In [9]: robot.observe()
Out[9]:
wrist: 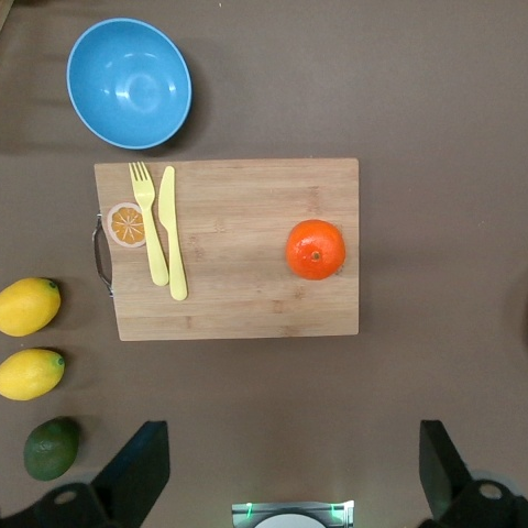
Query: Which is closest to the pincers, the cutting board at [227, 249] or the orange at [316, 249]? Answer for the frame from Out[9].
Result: orange
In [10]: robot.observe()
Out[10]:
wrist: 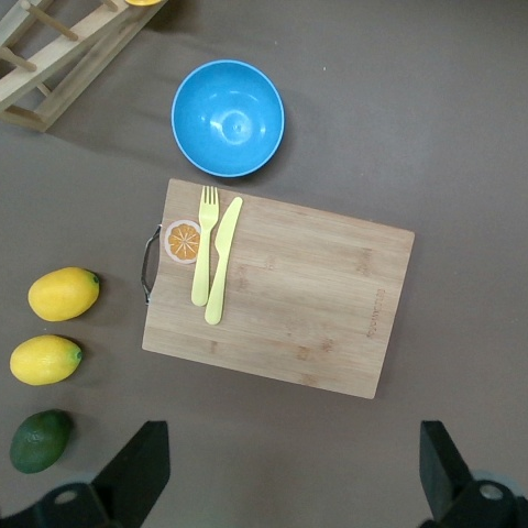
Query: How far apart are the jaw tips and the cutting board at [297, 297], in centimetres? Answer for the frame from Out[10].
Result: 41
